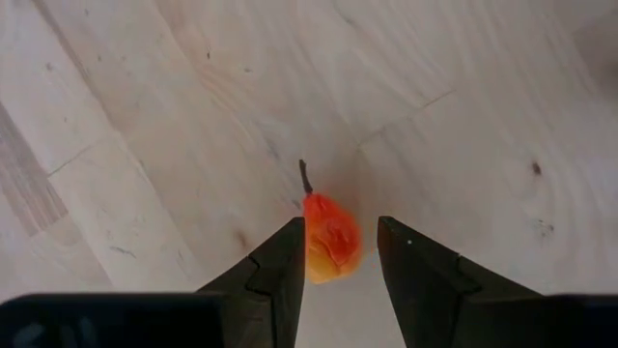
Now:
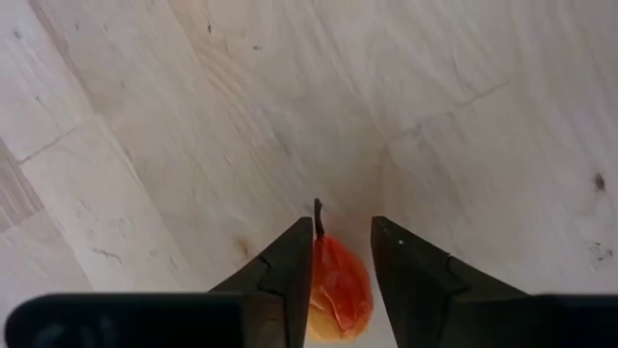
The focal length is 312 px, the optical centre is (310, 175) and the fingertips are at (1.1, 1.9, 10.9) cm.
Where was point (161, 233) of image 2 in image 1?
[170, 230]
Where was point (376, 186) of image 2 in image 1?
[352, 180]
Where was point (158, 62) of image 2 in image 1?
[167, 85]
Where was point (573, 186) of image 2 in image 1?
[514, 173]
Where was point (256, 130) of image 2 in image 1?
[249, 139]
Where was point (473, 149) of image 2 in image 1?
[430, 146]
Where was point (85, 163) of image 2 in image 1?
[104, 173]
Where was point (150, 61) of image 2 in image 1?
[160, 84]
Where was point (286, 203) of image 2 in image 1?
[276, 200]
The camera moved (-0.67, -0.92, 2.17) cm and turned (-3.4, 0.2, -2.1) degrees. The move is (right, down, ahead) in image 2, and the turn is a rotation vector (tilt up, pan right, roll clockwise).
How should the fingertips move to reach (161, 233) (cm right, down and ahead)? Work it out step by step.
Match in image 1: (170, 230)
Lens distortion: small
Without the rotation = (170, 230) rotated by (3.4, -0.2, 2.1) degrees = (168, 206)
Disparity in y = 206 - 233 = -27 px
Pixels from centre = 206 - 175 = 31 px
Depth = (focal length × move down - pixels from centre × move ahead) / disparity = (312 × (-0.92) - 31 × 2.17) / (-27) = (-287.04 - 67.27) / (-27) = -354.31 / (-27) = 13.1 cm
Right of the camera = (x - centre x) × depth / focal length = (161 - 310) × 13.1 / 312 = -6.3 cm
Down from the camera = (y - centre y) × depth / focal length = (233 - 175) × 13.1 / 312 = 2.4 cm
Offset = (right, down, depth) - fingertips = (-6.3, 2.4, 13.1) - (1.1, 1.9, 10.9) = (-7.4, 0.5, 2.2) cm
Between the fingers? no
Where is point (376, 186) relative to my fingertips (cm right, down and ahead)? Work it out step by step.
Match in image 1: (352, 180)
Lens distortion: small
Without the rotation = (352, 180) rotated by (3.4, -0.2, 2.1) degrees = (351, 163)
Disparity in x = 351 - 376 = -25 px
Pixels from centre = 351 - 310 = 41 px
Depth = (focal length × move right - pixels from centre × move ahead) / disparity = (312 × (-0.67) - 41 × 2.17) / (-25) = (-209.04 - 88.97) / (-25) = -298.01 / (-25) = 11.9 cm
Right of the camera = (x - centre x) × depth / focal length = (376 - 310) × 11.9 / 312 = 2.5 cm
Down from the camera = (y - centre y) × depth / focal length = (186 - 175) × 11.9 / 312 = 0.4 cm
Offset = (right, down, depth) - fingertips = (2.5, 0.4, 11.9) - (1.1, 1.9, 10.9) = (1.4, -1.5, 1.0) cm
Between the fingers? maybe
